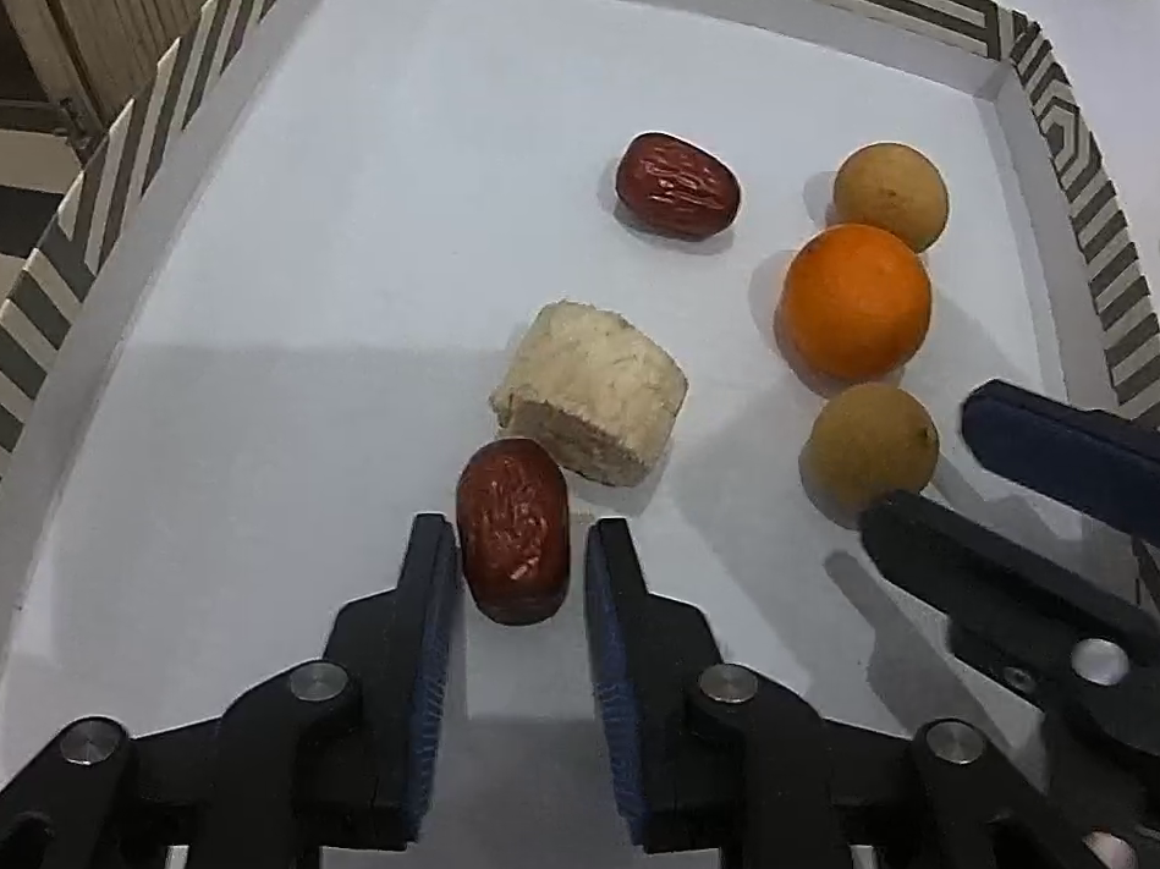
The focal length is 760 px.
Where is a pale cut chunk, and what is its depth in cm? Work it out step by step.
Location: (588, 386)
Endpoints: (514, 352), (670, 431)
Apparent size = sqrt((670 - 514)**2 + (431 - 352)**2) = 175 px
Actual size ~ 2.8 cm
Depth = focal length * actual size / apparent size = 760 * 2.8 / 175 = 12.2 cm
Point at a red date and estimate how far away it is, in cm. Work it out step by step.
Location: (513, 529)
Endpoints: (509, 439), (517, 623)
Apparent size = sqrt((517 - 509)**2 + (623 - 439)**2) = 184 px
Actual size ~ 3.0 cm
Depth = focal length * actual size / apparent size = 760 * 3.0 / 184 = 12.4 cm
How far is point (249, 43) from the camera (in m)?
0.169
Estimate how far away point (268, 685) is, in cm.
7.7
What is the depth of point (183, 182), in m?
0.156
